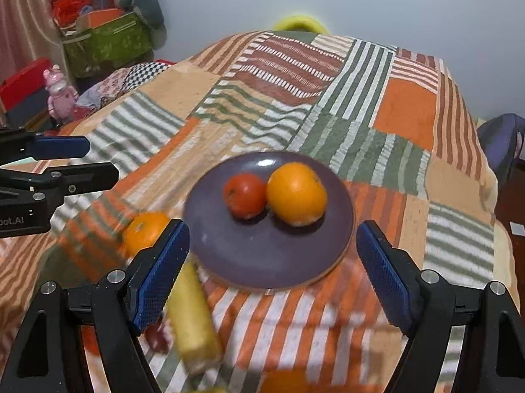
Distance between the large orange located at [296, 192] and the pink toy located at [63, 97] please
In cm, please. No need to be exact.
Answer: About 97 cm
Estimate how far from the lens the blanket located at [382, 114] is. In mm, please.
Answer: About 430 mm
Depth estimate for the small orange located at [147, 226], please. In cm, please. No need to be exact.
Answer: About 23 cm
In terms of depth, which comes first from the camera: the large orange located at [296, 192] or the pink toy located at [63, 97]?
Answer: The large orange
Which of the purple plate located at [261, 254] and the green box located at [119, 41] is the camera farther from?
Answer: The green box
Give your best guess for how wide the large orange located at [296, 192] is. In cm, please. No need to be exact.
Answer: About 6 cm
